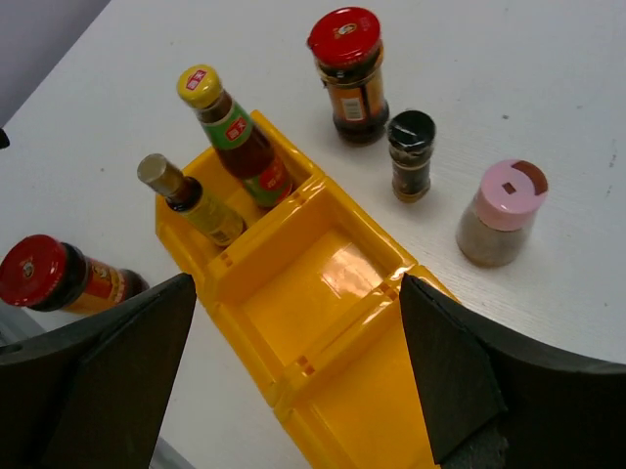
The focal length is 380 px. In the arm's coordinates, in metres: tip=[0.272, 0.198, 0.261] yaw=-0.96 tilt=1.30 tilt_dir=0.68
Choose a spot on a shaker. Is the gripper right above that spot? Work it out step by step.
Shaker: at (499, 210)
Spot straight below the gripper: (359, 347)
Offset right in the image ≈ 0.114 m
Offset up in the image ≈ 0.089 m
Image right, in the arm's axes = (cos(yaw), sin(yaw)) = (cos(-0.96), sin(-0.96)) = (0.574, -0.819)
Image up, in the arm's axes = (-sin(yaw), cos(yaw)) = (0.819, 0.574)
Move = offset right × image right + offset up × image up = 0.114 × (0.574, -0.819) + 0.089 × (0.819, 0.574) = (0.138, -0.042) m
Target = tip + move = (0.272, 0.198) + (0.138, -0.042) = (0.410, 0.156) m
Distance to move = √(0.138² + (-0.042)²) = 0.144 m
Lined up (within 0.02 m)? 0.144 ≥ 0.02, so no
